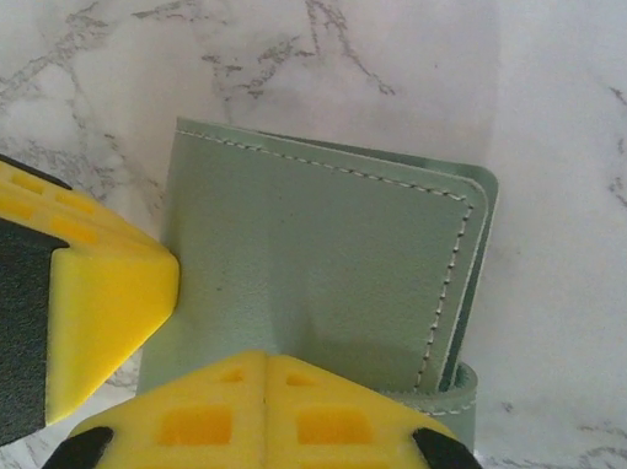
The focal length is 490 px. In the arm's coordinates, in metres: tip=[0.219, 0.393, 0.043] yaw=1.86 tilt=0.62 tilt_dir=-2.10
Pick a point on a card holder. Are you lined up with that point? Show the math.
Card holder: at (323, 251)
Going straight down, the gripper lands at: (318, 339)
Gap right in the picture ≈ 0.009 m
Gap up in the picture ≈ 0.024 m
Picture right, in the arm's axes = (cos(yaw), sin(yaw)) = (cos(1.86), sin(1.86)) = (-0.285, 0.958)
Picture up, in the arm's axes = (-sin(yaw), cos(yaw)) = (-0.958, -0.285)
Move = gap right × picture right + gap up × picture up = 0.009 × (-0.285, 0.958) + 0.024 × (-0.958, -0.285) = (-0.026, 0.002) m
Target = tip + move = (0.219, 0.393) + (-0.026, 0.002) = (0.193, 0.395) m
Length of the move = √((-0.026)² + 0.002²) = 0.026 m
Lined up (within 0.02 m)? 0.026 ≥ 0.02, so no
